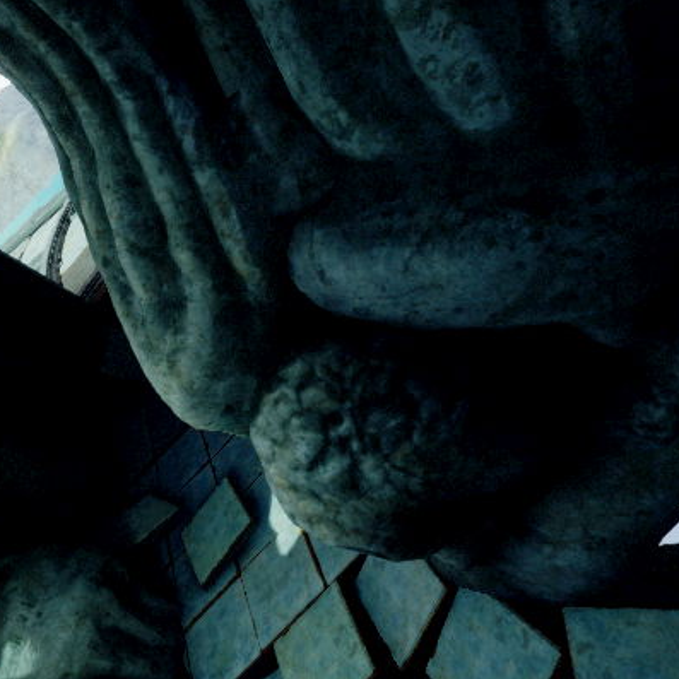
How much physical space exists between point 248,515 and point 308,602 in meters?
1.17

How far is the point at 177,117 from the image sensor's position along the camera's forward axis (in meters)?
2.12

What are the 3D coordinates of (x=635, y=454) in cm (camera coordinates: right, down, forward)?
(152, 57, 282)

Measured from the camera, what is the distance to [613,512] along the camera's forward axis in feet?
9.88

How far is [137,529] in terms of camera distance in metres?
6.40

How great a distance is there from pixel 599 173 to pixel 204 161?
1.48 m

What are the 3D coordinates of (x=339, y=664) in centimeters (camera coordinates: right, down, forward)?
(1, 246, 449)

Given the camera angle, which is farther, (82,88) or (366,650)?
(366,650)

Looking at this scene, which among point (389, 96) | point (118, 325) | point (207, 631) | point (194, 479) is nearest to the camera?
point (389, 96)

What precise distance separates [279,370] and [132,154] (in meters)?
1.15

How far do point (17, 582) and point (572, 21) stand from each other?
5.81m

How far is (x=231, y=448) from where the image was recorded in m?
6.69

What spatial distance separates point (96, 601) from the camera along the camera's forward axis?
5.15 metres

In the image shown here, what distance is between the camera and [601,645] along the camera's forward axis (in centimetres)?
345

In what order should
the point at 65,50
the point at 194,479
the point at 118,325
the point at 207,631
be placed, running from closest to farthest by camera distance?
the point at 65,50, the point at 207,631, the point at 194,479, the point at 118,325

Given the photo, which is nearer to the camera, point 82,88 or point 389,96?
point 389,96

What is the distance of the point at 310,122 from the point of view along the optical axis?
1.95 meters

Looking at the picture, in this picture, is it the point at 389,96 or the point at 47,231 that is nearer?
the point at 389,96

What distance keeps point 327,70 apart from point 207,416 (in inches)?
74.7

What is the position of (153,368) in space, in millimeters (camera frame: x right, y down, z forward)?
(-923, 129, 2797)

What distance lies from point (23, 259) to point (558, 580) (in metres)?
15.9

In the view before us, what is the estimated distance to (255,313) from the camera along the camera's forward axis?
101 inches

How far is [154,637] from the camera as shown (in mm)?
5486
